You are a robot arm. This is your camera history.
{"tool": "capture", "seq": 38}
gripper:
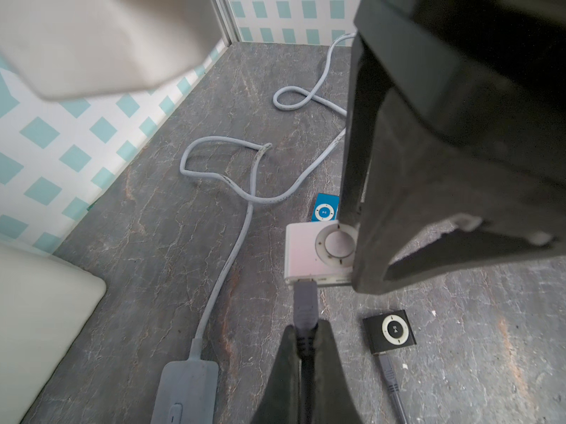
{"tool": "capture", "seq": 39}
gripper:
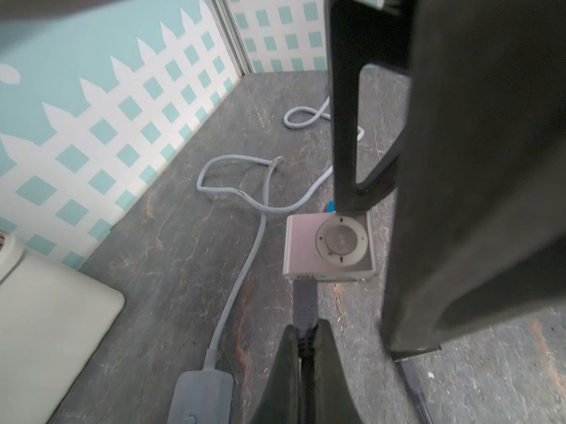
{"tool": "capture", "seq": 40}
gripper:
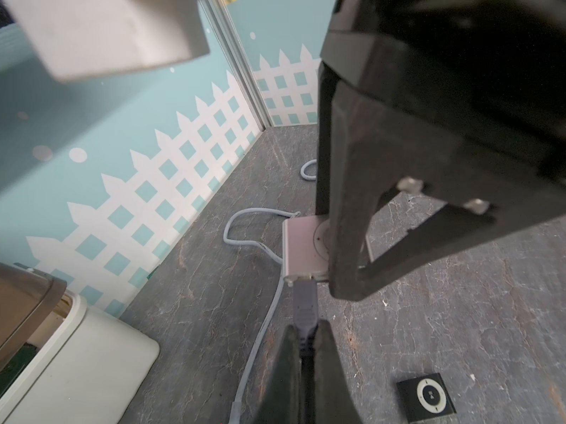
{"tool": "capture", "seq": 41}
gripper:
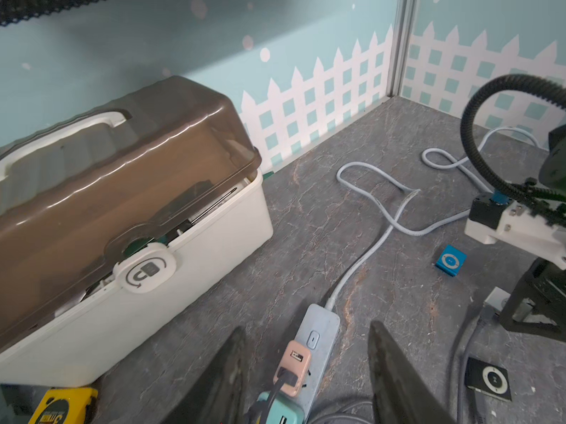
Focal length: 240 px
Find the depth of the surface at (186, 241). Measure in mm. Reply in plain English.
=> From the look of it, the surface at (186, 241) is 284 mm from the camera.
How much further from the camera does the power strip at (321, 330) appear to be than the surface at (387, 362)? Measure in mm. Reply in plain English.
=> Behind the surface at (387, 362), at a greater camera distance, sits the power strip at (321, 330), by 219 mm.
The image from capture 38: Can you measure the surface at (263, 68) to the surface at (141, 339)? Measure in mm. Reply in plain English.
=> Going straight from the surface at (263, 68) to the surface at (141, 339) covers 470 mm.
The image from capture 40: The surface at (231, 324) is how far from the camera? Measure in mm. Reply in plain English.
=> Looking through the camera, the surface at (231, 324) is about 335 mm away.
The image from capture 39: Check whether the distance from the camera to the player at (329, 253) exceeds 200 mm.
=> no
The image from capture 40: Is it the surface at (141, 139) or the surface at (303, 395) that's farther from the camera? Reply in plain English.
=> Between the surface at (141, 139) and the surface at (303, 395), the greater distance from the camera belongs to the surface at (141, 139).
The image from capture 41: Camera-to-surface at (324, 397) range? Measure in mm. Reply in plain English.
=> The photo places the surface at (324, 397) at a depth of 274 mm.
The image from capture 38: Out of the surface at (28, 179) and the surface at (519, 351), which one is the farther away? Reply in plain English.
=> Of the surface at (28, 179) and the surface at (519, 351), the one with the larger depth is the surface at (28, 179).
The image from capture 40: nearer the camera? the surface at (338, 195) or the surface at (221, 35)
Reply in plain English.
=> Between the surface at (338, 195) and the surface at (221, 35), the lens is nearest to the surface at (338, 195).
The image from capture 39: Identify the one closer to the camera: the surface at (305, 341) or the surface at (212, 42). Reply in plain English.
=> Looking at the surface at (305, 341) and the surface at (212, 42), what sits nearer the lens is the surface at (305, 341).
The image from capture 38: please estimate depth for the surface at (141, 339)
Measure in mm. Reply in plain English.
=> The distance from the camera to the surface at (141, 339) is 278 mm.
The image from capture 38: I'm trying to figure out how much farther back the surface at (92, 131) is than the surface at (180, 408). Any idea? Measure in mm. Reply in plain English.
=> The difference in camera distance, the surface at (92, 131) minus the surface at (180, 408), is 204 mm.
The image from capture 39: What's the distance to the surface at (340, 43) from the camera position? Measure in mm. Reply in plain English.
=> The depth of the surface at (340, 43) is 71 mm.
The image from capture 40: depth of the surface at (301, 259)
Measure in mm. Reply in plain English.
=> Seen from the camera, the surface at (301, 259) lies at a depth of 106 mm.
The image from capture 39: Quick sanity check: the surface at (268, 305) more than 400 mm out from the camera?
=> no
